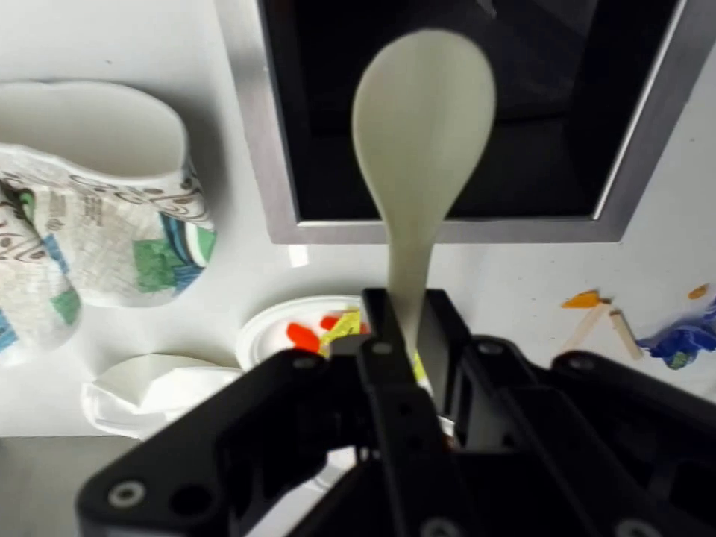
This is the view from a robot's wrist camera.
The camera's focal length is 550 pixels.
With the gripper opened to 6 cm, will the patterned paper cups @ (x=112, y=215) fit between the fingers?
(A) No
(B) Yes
A
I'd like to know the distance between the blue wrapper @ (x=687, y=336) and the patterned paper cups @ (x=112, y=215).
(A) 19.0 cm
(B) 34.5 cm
B
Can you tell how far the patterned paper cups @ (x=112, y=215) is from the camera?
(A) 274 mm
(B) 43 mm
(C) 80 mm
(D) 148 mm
A
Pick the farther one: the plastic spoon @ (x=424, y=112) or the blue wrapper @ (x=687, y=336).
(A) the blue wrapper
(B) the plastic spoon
A
